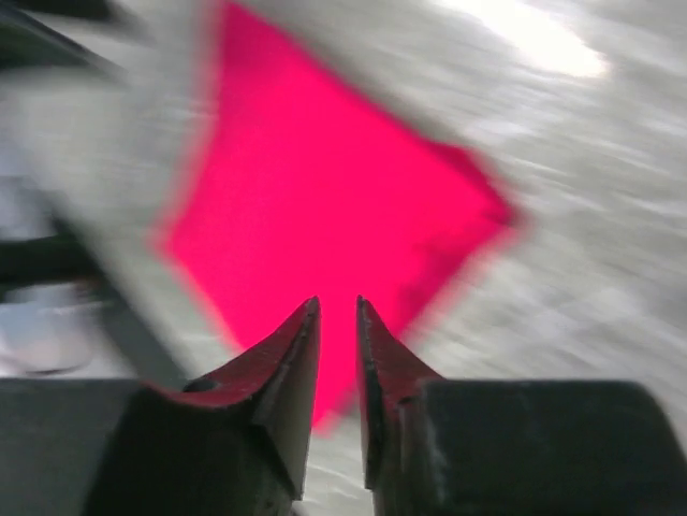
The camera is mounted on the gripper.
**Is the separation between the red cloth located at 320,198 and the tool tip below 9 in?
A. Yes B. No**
A. Yes

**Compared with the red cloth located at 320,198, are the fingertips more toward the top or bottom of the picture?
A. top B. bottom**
B. bottom

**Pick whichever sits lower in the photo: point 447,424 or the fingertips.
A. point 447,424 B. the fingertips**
A. point 447,424

